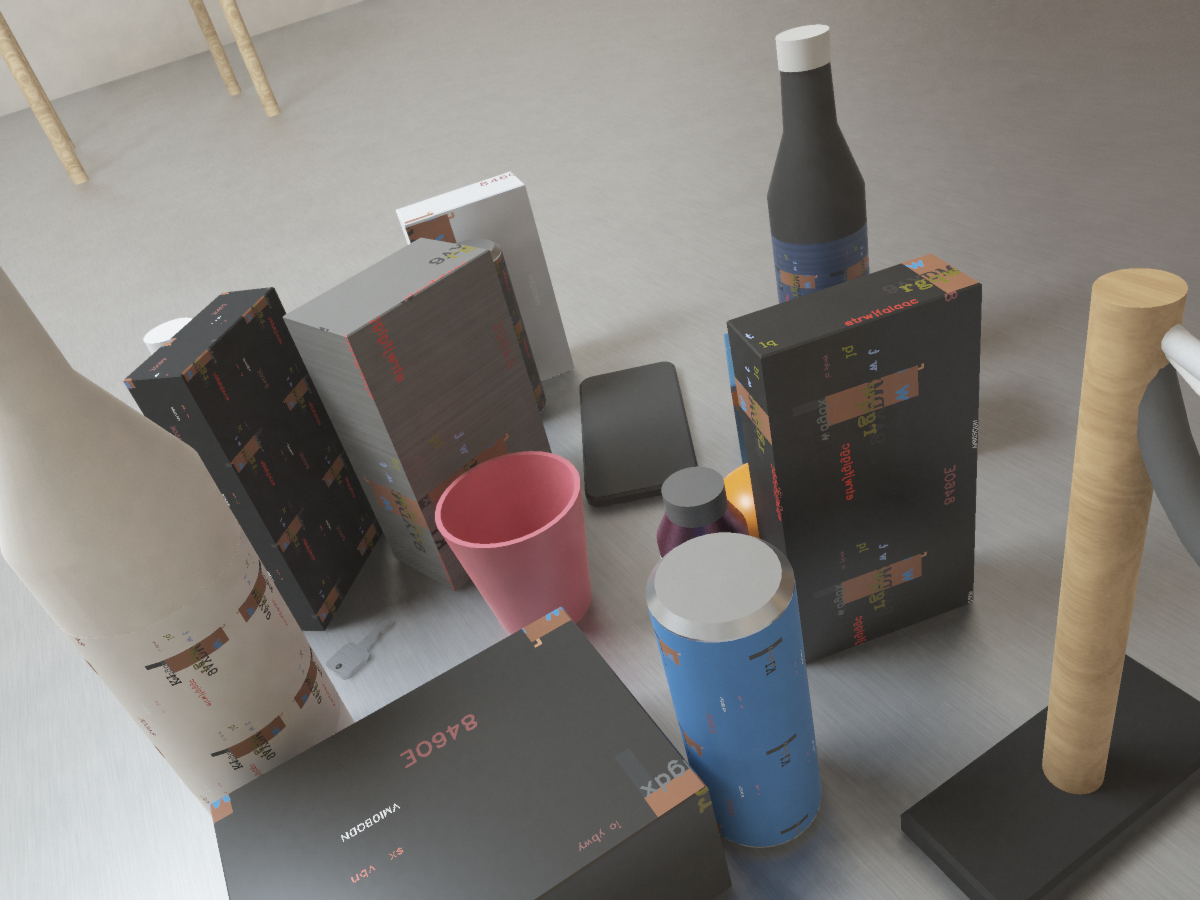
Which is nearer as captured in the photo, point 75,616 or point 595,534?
point 75,616

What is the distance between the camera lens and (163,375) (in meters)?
0.44

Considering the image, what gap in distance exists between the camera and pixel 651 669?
0.47m

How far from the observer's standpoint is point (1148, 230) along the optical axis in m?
0.71

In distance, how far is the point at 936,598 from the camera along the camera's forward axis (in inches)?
17.61

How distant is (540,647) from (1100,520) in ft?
0.75

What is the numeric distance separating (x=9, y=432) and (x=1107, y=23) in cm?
130.5

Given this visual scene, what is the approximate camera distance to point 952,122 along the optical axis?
99.1cm

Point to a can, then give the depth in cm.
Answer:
[739,682], 31.4 cm

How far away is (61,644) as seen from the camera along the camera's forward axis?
23.19 inches

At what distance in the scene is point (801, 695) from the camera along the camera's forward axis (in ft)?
1.10

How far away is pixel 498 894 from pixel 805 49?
17.72 inches

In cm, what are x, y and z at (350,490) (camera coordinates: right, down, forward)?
(-15.8, 2.6, 57.6)

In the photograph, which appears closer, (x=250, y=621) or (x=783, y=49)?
(x=250, y=621)

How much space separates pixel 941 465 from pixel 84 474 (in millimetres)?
341

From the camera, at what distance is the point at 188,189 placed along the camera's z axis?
4.859 ft

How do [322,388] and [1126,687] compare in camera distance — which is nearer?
[1126,687]

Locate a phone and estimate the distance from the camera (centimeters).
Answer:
(633, 433), 62.8 centimeters

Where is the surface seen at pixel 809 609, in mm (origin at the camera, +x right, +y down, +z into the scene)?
(98, 75, 427)
